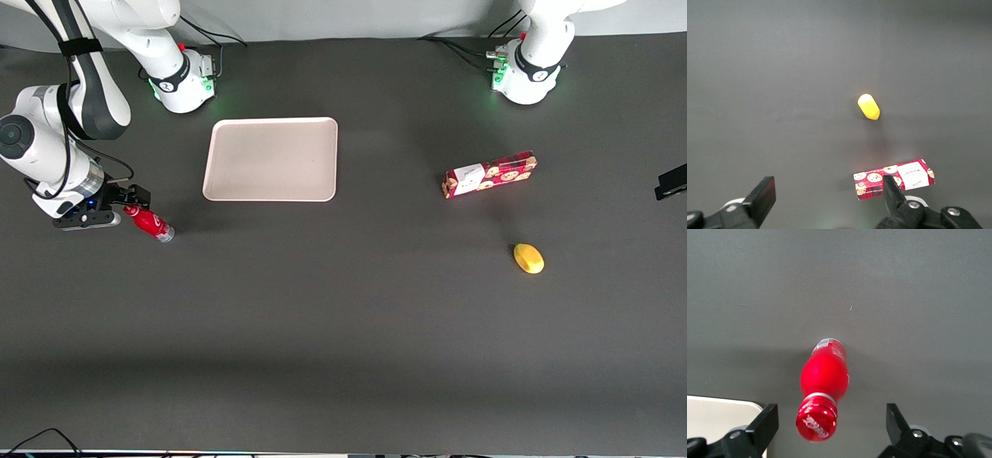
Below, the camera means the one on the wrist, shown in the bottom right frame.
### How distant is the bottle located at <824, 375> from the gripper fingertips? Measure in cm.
I estimate 2.7 cm.

